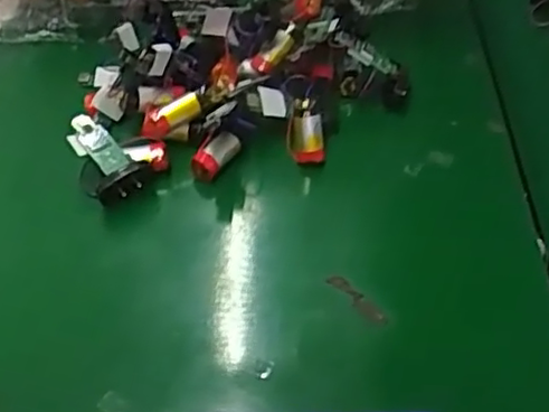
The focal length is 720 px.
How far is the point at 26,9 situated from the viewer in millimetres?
522

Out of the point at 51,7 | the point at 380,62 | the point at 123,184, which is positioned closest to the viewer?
the point at 123,184

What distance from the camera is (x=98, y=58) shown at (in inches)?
19.12

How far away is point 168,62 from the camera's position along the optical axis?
0.42 metres

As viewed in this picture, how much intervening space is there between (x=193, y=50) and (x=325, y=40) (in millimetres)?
81

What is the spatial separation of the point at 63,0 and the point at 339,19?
0.611 ft

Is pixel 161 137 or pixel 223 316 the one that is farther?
pixel 161 137

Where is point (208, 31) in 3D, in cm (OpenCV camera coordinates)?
(-4.0, -10.6, 44.2)

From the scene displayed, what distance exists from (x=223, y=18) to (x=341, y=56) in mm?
76

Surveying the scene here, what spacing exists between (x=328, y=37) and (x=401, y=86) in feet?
0.18

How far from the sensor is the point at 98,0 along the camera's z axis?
18.99 inches

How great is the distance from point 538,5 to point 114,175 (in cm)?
32.7

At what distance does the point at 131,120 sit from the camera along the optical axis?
0.44 m

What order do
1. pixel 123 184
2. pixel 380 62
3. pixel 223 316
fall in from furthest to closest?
pixel 380 62, pixel 123 184, pixel 223 316

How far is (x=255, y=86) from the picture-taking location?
41.9 cm

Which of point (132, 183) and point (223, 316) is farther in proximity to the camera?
point (132, 183)

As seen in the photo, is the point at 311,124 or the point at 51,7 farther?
the point at 51,7

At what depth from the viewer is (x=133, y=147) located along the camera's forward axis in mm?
408

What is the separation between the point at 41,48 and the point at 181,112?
0.526ft

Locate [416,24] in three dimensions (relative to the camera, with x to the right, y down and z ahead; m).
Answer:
(0.110, -0.141, 0.560)

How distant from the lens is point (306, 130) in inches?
15.78

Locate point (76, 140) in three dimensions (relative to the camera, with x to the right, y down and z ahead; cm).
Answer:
(-10.9, -3.6, 39.7)

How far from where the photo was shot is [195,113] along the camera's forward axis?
0.42 meters
